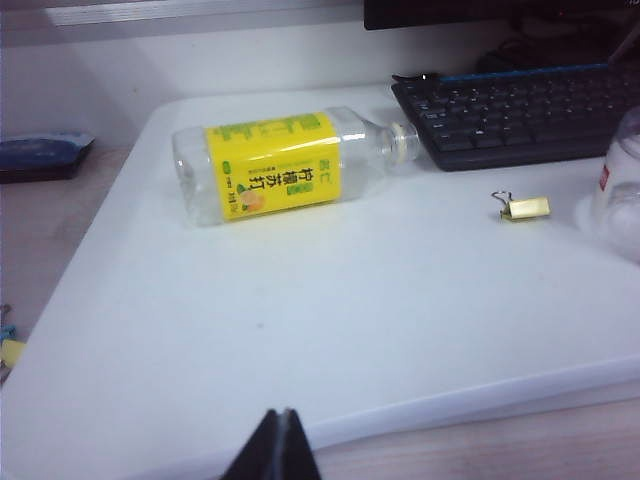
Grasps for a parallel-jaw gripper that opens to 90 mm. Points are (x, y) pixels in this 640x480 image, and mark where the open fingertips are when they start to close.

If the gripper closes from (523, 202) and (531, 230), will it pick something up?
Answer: Yes

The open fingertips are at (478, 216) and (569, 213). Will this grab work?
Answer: No

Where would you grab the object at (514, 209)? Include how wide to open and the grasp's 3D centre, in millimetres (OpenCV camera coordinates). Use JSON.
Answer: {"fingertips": [[511, 198], [544, 235]], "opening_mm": 47, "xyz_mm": [133, -17, 305]}

